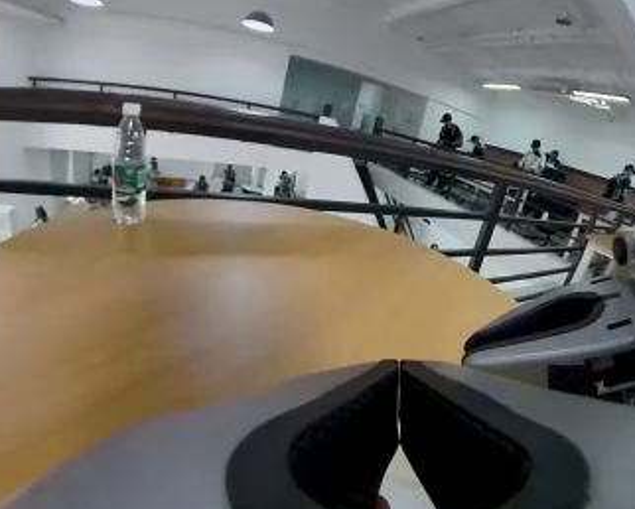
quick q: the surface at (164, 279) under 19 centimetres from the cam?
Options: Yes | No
No

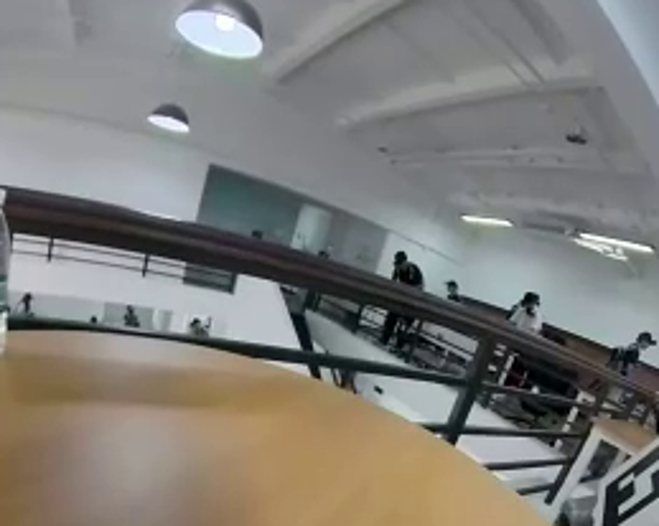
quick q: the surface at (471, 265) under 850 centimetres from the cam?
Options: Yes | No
Yes

